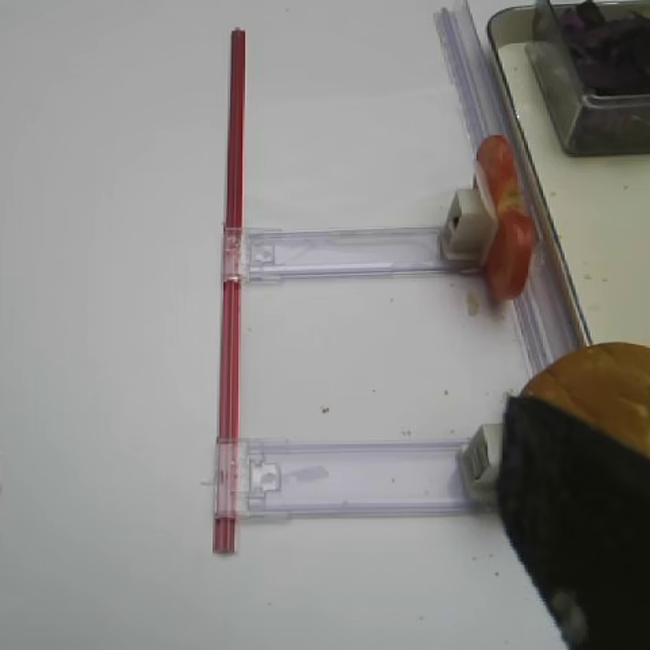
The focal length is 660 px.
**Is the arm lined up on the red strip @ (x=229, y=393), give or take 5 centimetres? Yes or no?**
no

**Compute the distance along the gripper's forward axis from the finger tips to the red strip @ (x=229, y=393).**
21.3 centimetres or so.

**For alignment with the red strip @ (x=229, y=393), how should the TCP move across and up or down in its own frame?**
Move the gripper 0.7 centimetres to the left and 11.2 centimetres down.

